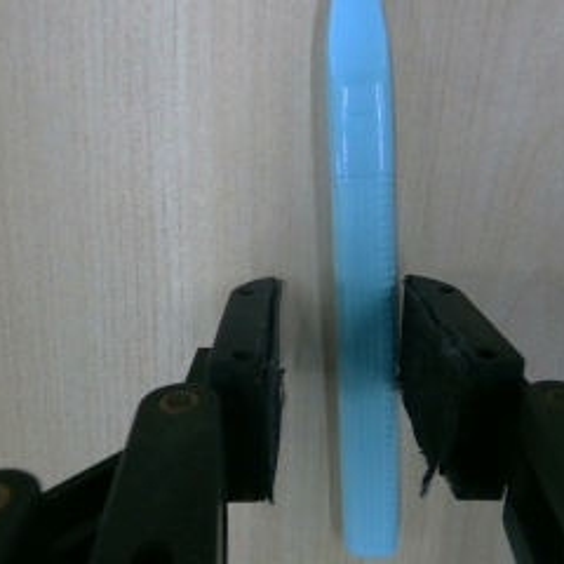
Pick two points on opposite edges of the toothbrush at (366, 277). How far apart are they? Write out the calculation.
Actual size ≈ 1.2 cm
Edges: (336, 279), (395, 277)
Size in the image = √((395 - 336)² + (279 - 277)²) = 59 px
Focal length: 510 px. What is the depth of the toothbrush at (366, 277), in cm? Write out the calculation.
Depth = focal length · actual size / size in the image = 510 · 1.2 / 59 = 10.4 cm
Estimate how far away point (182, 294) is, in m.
0.112
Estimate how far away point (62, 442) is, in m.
0.120
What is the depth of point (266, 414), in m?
0.072
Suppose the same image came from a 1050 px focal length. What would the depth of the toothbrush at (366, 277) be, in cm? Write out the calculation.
Depth = focal length · actual size / size in the image = 1050 · 1.2 / 59 = 21.4 cm
